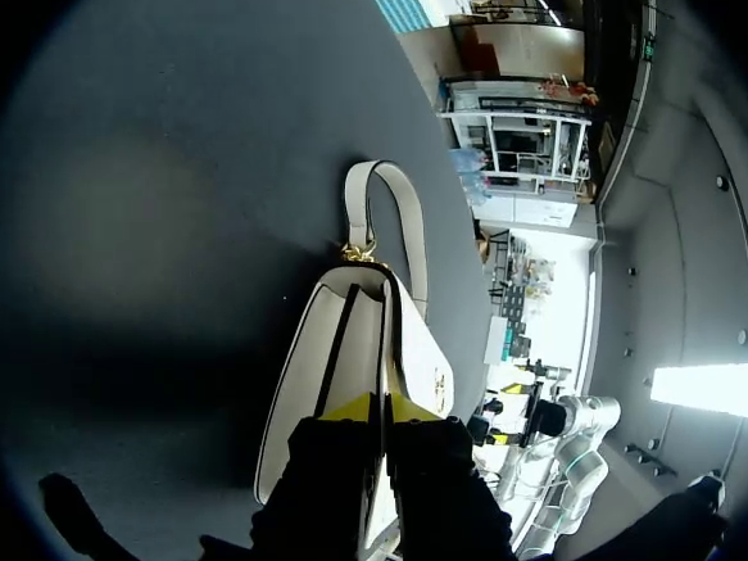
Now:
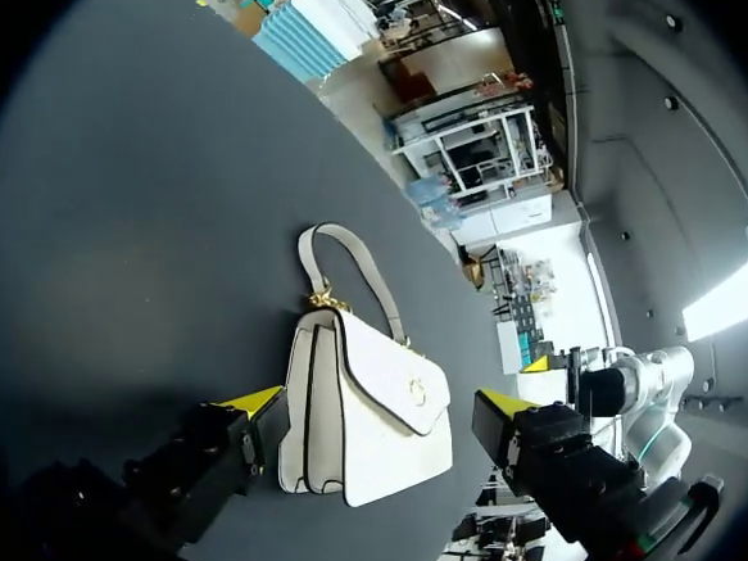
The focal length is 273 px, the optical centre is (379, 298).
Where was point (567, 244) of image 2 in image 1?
[576, 255]
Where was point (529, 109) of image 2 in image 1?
[586, 123]
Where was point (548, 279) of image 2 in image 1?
[547, 280]
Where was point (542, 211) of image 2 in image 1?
[563, 216]
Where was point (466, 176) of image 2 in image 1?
[503, 158]
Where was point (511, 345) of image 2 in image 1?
[498, 336]
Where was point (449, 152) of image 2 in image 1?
[495, 132]
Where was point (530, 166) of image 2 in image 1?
[567, 172]
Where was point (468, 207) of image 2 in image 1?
[496, 187]
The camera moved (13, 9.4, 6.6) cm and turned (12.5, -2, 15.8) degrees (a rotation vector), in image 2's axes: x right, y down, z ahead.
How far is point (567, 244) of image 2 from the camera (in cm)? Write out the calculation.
Match in image 1: (576, 255)
Lens distortion: too large to triangulate
Depth by eye ≈ 485.6 cm
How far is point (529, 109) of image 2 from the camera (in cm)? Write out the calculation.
Match in image 1: (586, 123)
Lens distortion: too large to triangulate
Depth by eye ≈ 236.0 cm
